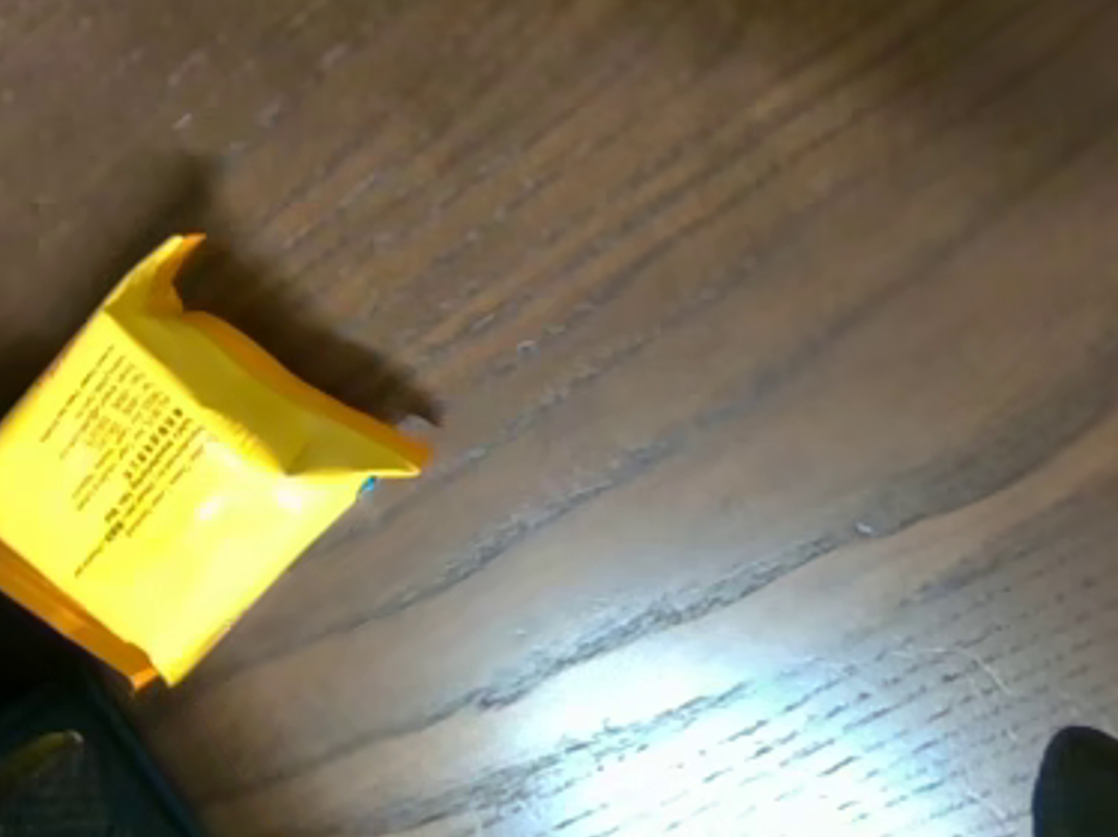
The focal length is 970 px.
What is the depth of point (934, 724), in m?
0.18
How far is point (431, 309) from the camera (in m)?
0.17
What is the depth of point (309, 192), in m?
0.17
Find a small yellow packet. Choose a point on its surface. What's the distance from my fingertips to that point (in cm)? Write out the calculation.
Where the fingertips would meet: at (554, 806), depth: about 9.5 cm
Small yellow packet: at (168, 467), depth: about 15.7 cm
Forward = object depth - fingertip depth = 15.7 - 9.5 = 6.2 cm
Right of the fingertips: about -6.2 cm
Down from the fingertips: about -3.2 cm
Straight-line distance = sqrt(forward^2 + right^2 + down^2) = sqrt(6.2^2 + (-6.2)^2 + (-3.2)^2) = 9.3 cm
